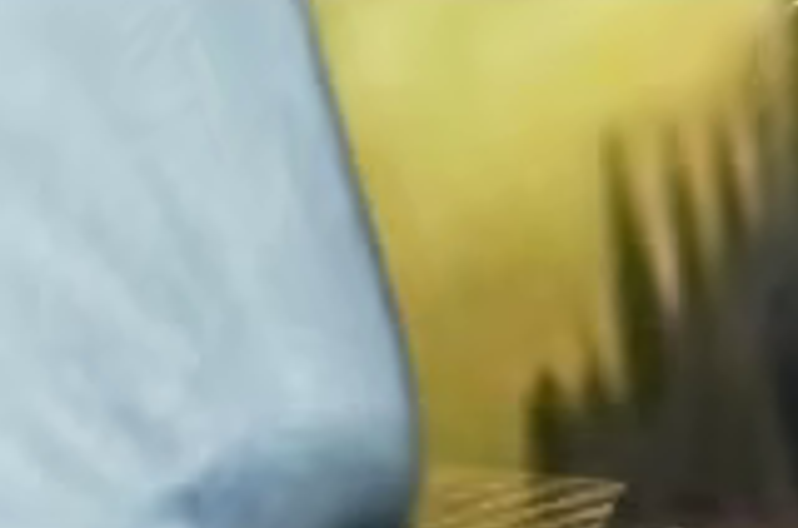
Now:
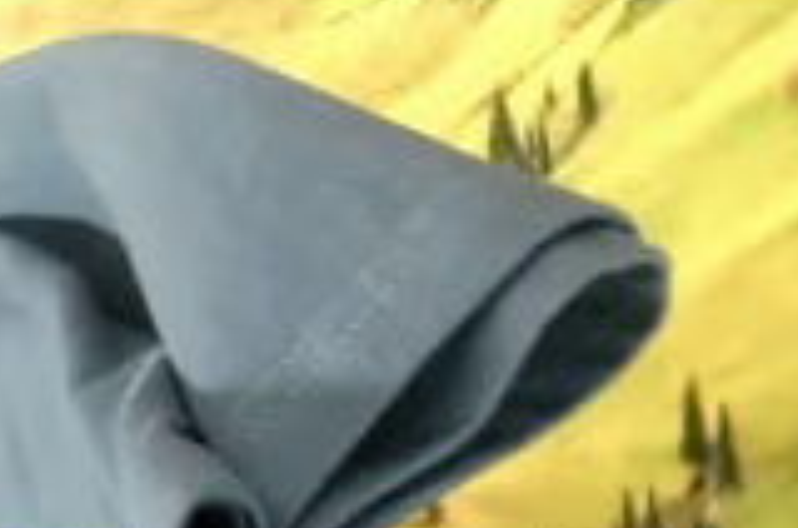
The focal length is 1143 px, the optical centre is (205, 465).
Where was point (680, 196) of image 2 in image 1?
out of view
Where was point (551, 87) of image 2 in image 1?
out of view
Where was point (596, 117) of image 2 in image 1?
out of view
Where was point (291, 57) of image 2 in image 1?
out of view
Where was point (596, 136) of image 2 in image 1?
out of view
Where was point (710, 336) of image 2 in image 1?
out of view
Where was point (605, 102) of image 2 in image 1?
out of view
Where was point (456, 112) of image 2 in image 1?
out of view
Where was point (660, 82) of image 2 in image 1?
out of view
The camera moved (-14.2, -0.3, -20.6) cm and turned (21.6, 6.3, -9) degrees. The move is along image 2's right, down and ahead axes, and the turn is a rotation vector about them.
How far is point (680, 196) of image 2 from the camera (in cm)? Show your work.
In image 1: out of view, so can't triangulate
Estimated depth ~ 33.4 cm
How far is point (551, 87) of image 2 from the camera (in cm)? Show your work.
In image 1: out of view, so can't triangulate
Estimated depth ~ 34.3 cm
